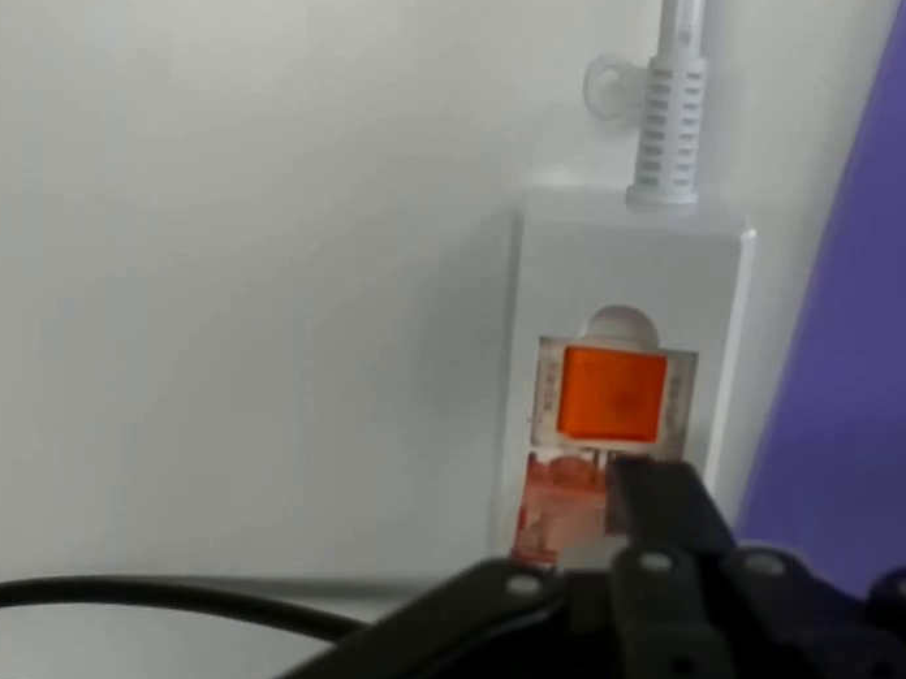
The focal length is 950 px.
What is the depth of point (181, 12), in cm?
22.4
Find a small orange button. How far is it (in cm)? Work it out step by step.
Position in the image: (611, 377)
Edges: (563, 391), (661, 401)
Apparent size = sqrt((661 - 563)^2 + (401 - 391)^2) = 99 px
Actual size ≈ 2.1 cm
Distance from the camera = focal length * actual size / apparent size = 950 * 2.1 / 99 = 20.2 cm
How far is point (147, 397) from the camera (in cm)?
26.0
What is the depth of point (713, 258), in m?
0.188
